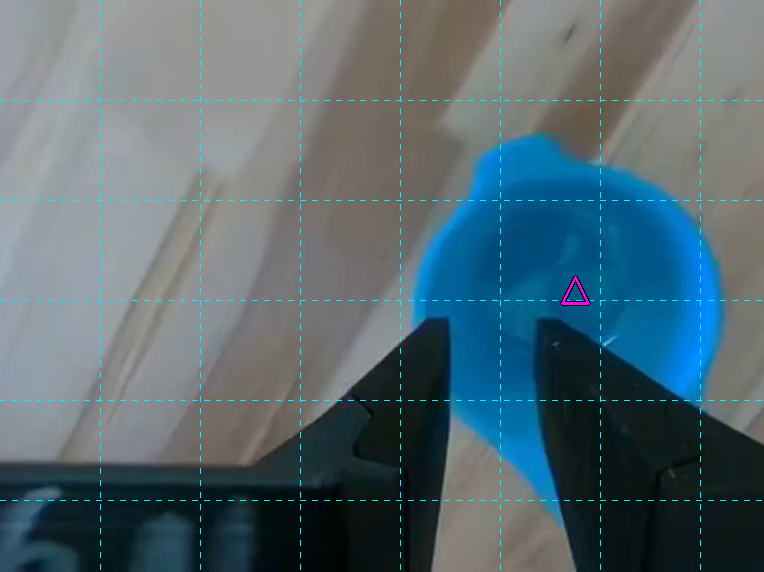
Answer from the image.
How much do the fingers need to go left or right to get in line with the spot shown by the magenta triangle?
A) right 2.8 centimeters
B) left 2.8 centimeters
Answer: A) right 2.8 centimeters
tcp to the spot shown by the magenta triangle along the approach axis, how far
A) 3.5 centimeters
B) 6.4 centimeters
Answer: B) 6.4 centimeters
